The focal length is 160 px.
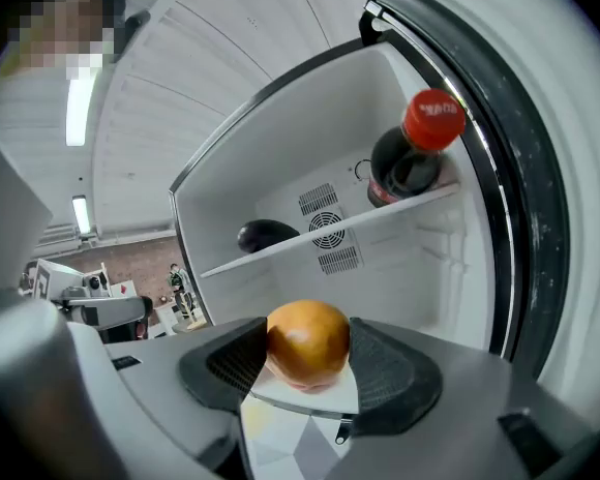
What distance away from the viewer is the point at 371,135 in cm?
23.7

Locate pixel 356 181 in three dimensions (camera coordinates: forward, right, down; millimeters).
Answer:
(298, 115, -121)

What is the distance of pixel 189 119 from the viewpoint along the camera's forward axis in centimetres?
140.5

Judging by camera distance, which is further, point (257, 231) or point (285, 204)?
point (285, 204)

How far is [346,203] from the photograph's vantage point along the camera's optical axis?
314 mm

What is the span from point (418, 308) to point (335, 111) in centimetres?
39.6

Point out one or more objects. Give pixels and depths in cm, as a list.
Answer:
- orange (308, 341): 9.7 cm

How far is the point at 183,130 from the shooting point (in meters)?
1.52

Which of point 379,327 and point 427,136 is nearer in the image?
point 427,136

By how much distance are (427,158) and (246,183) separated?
0.30 m

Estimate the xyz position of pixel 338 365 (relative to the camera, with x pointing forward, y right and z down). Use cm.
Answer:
(9.6, 2.8, 9.5)

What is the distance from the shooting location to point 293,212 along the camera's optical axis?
1.213 feet

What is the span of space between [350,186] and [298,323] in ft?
0.93

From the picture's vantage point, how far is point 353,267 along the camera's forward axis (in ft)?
1.07

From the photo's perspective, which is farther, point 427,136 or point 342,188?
point 342,188

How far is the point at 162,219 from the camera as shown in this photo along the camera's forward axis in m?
3.41

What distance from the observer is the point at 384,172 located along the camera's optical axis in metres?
0.11

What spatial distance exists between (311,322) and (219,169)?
250mm
